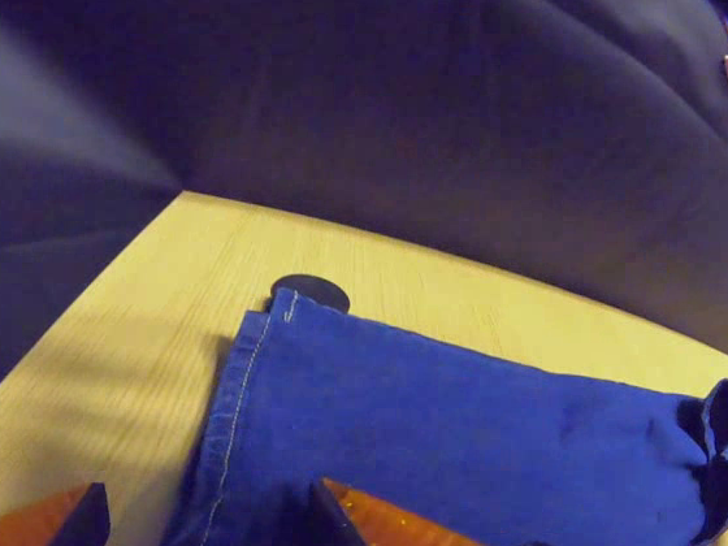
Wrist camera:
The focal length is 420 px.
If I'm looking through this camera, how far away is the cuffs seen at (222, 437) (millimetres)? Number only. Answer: 170
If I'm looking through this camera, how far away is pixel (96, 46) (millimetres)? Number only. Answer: 229
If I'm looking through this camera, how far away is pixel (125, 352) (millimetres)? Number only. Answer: 202
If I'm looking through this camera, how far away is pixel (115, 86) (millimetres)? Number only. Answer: 263
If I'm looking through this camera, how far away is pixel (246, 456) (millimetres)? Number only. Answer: 165
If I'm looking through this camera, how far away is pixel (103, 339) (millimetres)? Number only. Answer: 203
